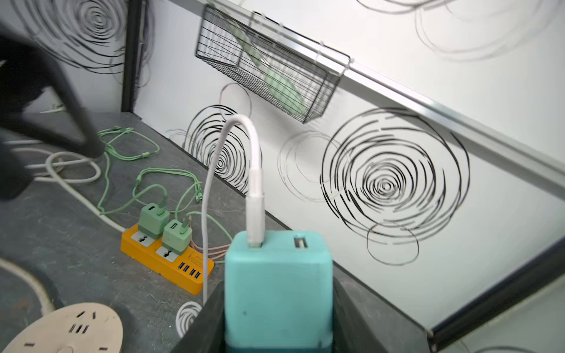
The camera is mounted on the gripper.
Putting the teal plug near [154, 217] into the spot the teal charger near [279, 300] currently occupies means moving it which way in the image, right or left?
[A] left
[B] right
B
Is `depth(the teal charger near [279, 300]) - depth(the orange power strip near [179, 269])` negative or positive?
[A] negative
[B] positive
A
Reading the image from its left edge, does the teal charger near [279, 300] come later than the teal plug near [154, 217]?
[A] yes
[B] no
A
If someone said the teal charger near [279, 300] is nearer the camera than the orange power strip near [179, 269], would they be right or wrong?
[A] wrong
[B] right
B
